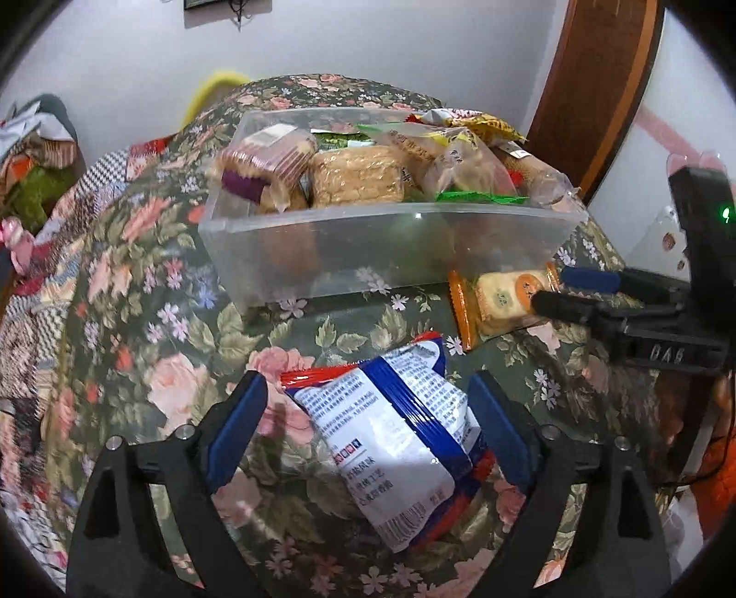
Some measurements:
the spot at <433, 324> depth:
175 millimetres
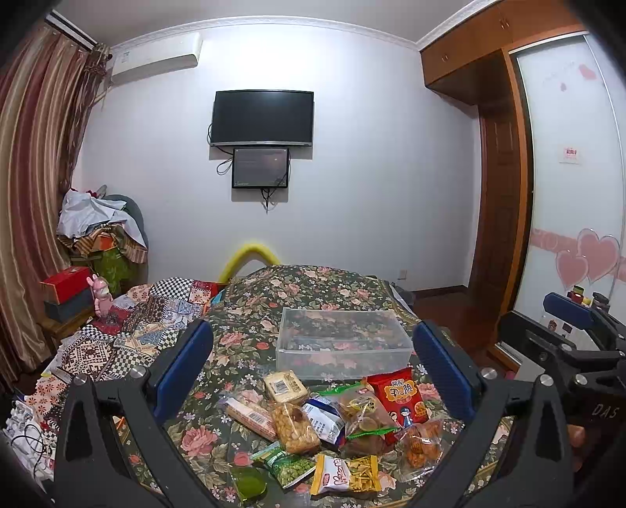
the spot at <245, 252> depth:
1683 millimetres
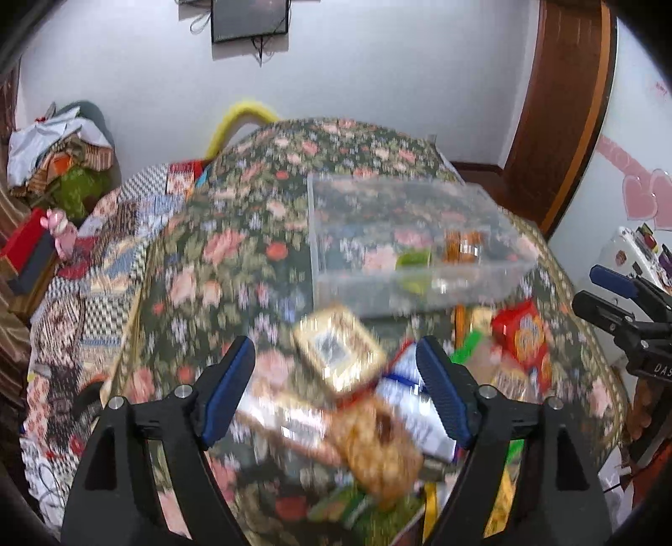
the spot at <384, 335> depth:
245 millimetres
